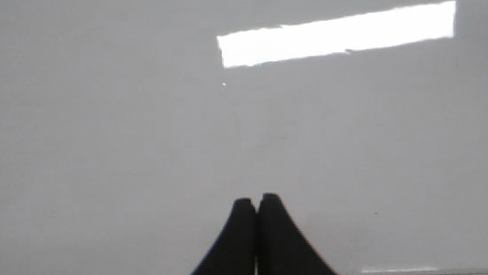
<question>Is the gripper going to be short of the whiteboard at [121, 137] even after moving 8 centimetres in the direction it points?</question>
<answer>Yes</answer>
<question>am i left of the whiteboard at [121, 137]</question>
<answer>No</answer>
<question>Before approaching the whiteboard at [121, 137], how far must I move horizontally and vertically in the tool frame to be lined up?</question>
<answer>9.6 centimetres left / 5.5 centimetres down</answer>
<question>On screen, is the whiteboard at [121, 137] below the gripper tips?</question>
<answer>No</answer>
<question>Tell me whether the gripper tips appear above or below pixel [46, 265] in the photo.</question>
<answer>Above</answer>
